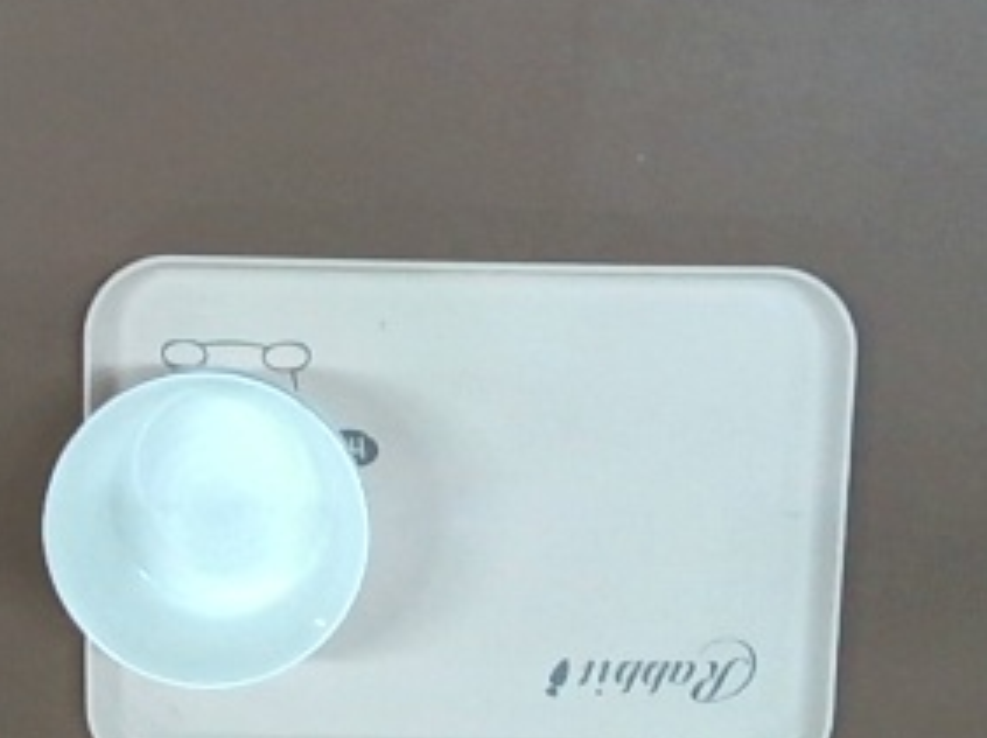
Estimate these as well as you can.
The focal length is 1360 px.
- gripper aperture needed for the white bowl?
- Around 11.8 cm
